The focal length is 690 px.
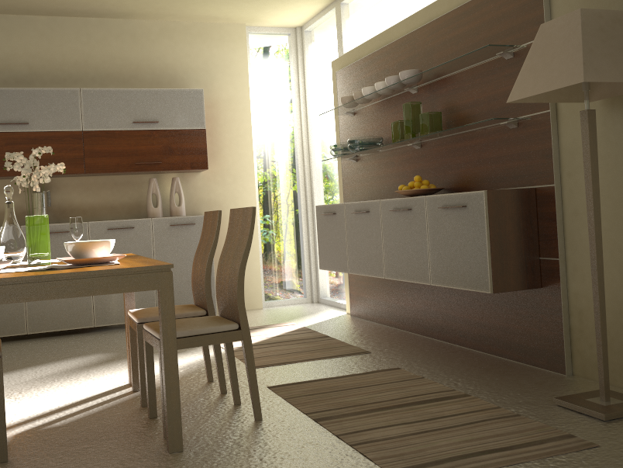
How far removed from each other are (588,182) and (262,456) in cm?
189

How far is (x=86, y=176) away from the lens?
6.54 meters

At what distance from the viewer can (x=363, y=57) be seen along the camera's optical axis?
5.88 metres

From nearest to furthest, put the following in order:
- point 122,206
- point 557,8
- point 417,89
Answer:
point 557,8 < point 417,89 < point 122,206

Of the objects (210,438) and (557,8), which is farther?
(557,8)

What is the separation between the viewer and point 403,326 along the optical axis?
548cm

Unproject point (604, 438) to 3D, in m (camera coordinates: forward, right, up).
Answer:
(2.83, 1.17, -0.81)

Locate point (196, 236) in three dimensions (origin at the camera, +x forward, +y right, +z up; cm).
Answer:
(660, -111, -2)

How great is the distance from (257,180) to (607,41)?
470 cm

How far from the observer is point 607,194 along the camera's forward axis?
352 cm

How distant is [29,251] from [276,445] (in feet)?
5.09

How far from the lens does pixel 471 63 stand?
14.0ft

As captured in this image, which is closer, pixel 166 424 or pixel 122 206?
pixel 166 424

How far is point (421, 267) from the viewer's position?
4498 mm

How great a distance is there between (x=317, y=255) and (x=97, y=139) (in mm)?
2605

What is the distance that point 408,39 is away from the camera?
510 cm

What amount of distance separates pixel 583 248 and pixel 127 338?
104 inches

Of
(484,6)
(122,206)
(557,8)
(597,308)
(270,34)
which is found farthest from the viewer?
(270,34)

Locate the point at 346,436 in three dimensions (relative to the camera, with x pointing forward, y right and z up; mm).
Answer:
(2980, 150, -866)

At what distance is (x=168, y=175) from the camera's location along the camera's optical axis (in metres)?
6.83

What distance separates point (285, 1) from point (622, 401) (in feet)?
15.5

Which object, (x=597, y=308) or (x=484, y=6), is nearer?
(x=597, y=308)

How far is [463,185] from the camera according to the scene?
15.0 ft
